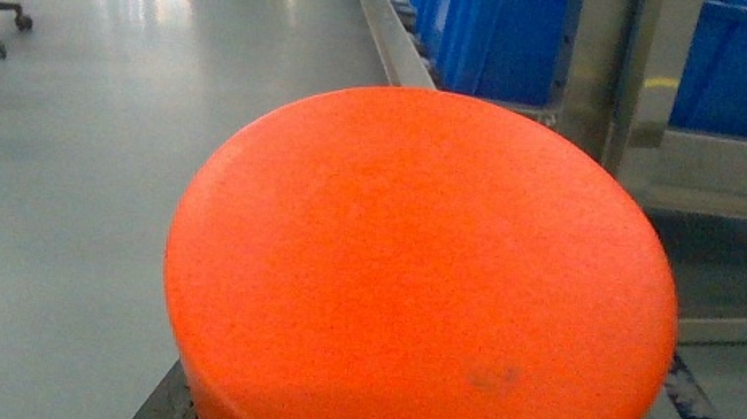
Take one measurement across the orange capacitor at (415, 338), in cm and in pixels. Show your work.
Physical span: about 5.0 cm
Endpoints: (195, 404), (669, 263)
Span in pixels = sqrt((669 - 195)^2 + (404 - 263)^2) = 495 px
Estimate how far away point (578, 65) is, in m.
0.70
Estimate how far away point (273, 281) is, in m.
0.06
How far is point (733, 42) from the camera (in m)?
0.80
